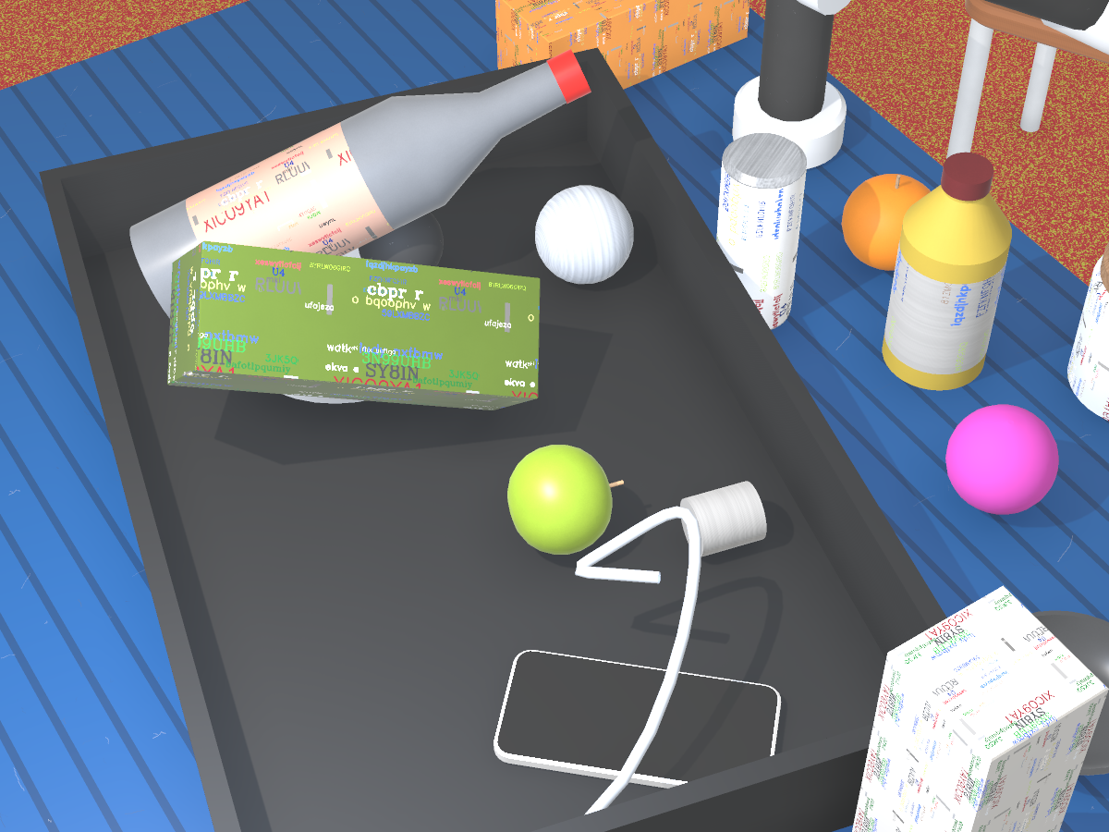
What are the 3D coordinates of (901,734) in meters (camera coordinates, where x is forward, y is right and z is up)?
(0.896, 0.161, -0.147)

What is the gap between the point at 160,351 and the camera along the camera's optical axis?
50.55 inches

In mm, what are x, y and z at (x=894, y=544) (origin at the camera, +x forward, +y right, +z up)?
(1075, 189, -71)

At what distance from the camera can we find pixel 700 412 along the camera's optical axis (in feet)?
4.074

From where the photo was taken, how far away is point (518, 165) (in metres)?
1.411

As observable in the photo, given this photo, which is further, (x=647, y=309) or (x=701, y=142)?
(x=701, y=142)

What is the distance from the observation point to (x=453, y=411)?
124.4 cm

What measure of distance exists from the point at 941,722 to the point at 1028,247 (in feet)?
1.888

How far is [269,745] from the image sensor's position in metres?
1.074

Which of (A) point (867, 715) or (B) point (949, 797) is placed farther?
(A) point (867, 715)

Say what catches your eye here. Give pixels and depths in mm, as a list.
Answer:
- ball (1002, 459): 1139 mm
- can (762, 218): 1215 mm

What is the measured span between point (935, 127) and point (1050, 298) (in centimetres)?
158.9

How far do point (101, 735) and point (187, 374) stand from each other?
20.9cm

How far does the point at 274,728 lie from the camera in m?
1.081

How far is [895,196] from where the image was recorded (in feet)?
4.249

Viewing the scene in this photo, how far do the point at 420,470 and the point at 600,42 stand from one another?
39.5 centimetres

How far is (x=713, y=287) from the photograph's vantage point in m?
1.235

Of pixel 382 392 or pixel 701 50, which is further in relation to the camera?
pixel 701 50
